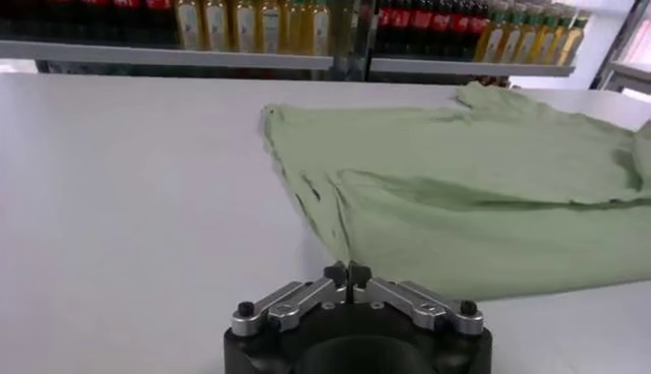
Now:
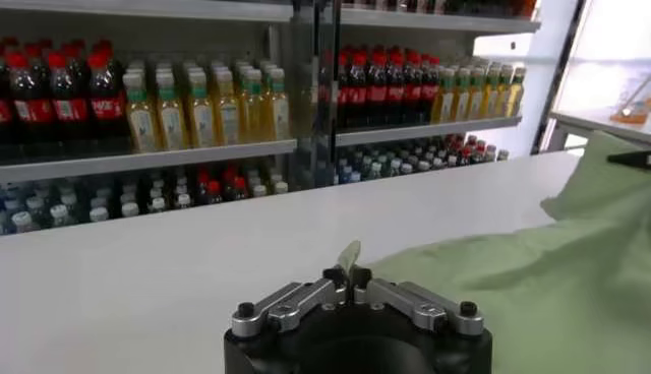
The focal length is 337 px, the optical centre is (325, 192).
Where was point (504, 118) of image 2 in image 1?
[554, 66]
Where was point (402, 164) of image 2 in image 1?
hidden
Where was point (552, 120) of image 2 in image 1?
[609, 71]
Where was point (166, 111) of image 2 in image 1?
[211, 9]
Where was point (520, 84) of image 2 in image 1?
[581, 30]
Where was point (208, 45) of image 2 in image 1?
out of view
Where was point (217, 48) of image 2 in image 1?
out of view
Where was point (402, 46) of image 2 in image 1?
out of view
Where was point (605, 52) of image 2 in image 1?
out of view
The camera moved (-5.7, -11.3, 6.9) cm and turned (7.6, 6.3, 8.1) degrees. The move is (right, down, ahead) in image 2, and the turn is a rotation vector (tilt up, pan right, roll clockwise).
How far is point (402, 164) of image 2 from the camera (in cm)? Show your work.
Match in image 1: hidden, so can't triangulate
Depth by eye ≈ 127.0 cm
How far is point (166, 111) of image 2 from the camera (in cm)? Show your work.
Match in image 1: (211, 9)
Lens distortion: small
Without the rotation = (211, 9) rotated by (-7.6, -6.3, -8.1) degrees = (154, 76)
Disparity in y = 76 − 111 = -35 px
Pixels from centre = 76 − 192 = -116 px
Depth = (focal length × move down − pixels from centre × move ahead) / disparity = (337 × (-11.3) − (-116) × 6.9) / (-35) = (-3808.1 − (-800.4)) / (-35) = -3007.7 / (-35) = 85.9 cm
